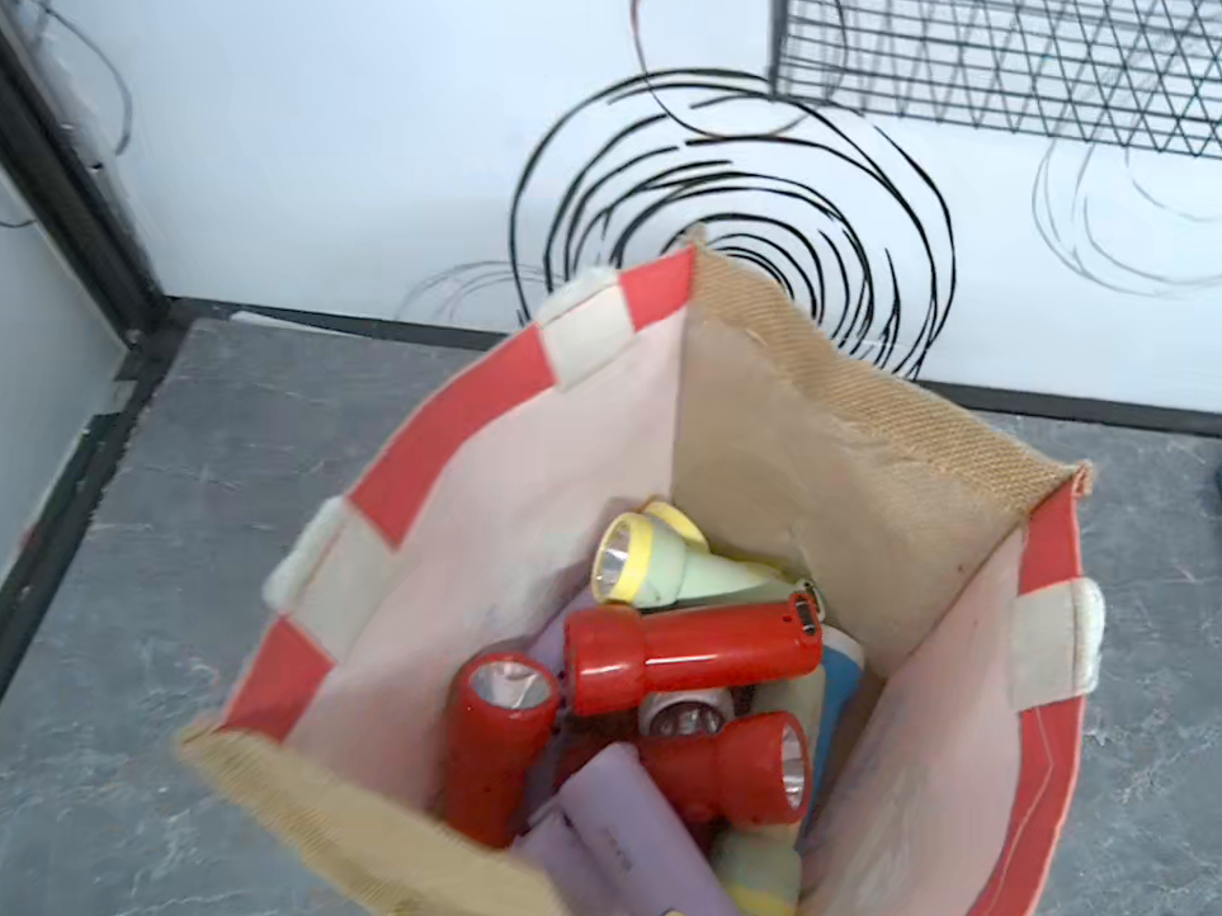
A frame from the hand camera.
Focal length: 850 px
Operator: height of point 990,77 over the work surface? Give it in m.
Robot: 0.206 m
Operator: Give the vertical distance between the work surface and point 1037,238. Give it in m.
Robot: 0.108 m
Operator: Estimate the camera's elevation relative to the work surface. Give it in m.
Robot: 0.479 m
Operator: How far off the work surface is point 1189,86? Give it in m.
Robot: 0.219 m
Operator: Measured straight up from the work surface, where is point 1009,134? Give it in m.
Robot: 0.175 m
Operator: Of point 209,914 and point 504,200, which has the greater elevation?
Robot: point 504,200
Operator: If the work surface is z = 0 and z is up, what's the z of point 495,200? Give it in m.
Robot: 0.083 m
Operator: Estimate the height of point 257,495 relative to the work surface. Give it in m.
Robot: 0.000 m
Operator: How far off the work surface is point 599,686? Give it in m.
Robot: 0.110 m
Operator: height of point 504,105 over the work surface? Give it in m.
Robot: 0.149 m
